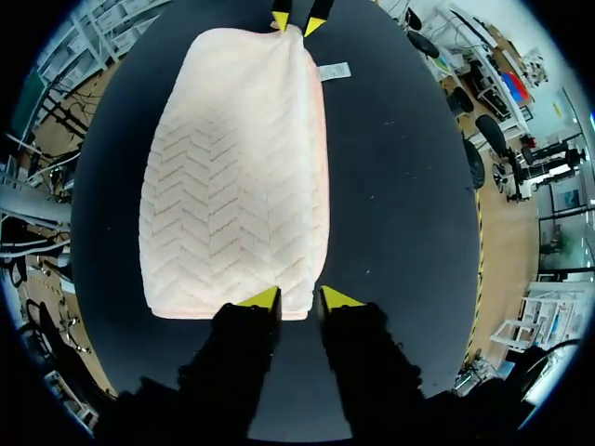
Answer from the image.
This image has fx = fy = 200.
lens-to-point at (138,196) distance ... 171 mm
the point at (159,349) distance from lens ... 151 mm
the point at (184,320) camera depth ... 165 mm
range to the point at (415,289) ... 209 mm
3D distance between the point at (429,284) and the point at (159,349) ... 358 mm
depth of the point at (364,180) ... 213 mm
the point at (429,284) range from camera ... 213 mm
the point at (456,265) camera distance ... 225 mm
